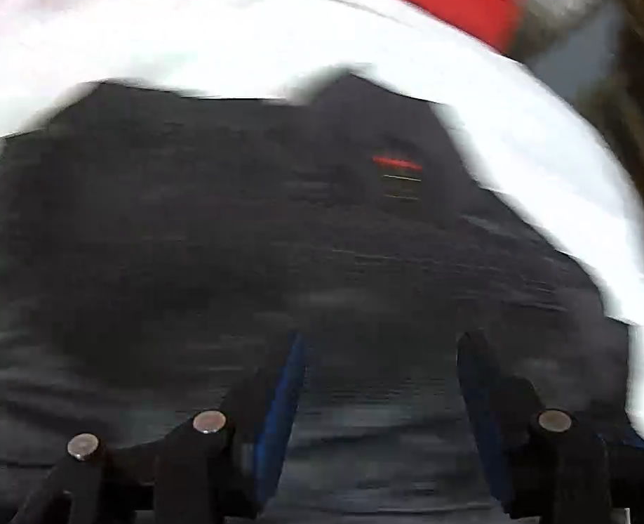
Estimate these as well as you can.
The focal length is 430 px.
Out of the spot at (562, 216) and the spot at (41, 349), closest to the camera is the spot at (41, 349).
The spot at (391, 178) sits 329 millimetres from the camera.
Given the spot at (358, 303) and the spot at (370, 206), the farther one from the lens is the spot at (370, 206).
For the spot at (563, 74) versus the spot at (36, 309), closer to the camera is the spot at (36, 309).
